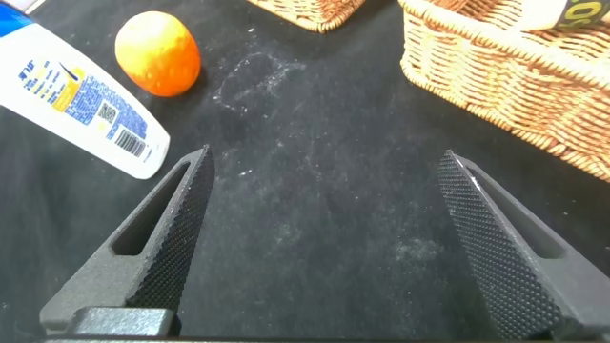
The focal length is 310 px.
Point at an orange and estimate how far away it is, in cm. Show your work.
Position in the image: (155, 44)
Opposite edges: (132, 80), (185, 27)
Size in pixels = sqrt((185 - 132)^2 + (80 - 27)^2) = 75 px
Real size ≈ 7.0 cm
Distance = focal length * real size / size in pixels = 310 * 7.0 / 75 = 28.9 cm
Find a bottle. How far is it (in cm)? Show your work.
Position in the image: (60, 91)
Opposite edges: (49, 130), (94, 63)
Size in pixels = sqrt((94 - 49)^2 + (130 - 63)^2) = 81 px
Real size ≈ 5.9 cm
Distance = focal length * real size / size in pixels = 310 * 5.9 / 81 = 22.6 cm
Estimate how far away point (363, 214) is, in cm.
20.8
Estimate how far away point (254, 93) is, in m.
0.293
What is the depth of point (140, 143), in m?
0.266
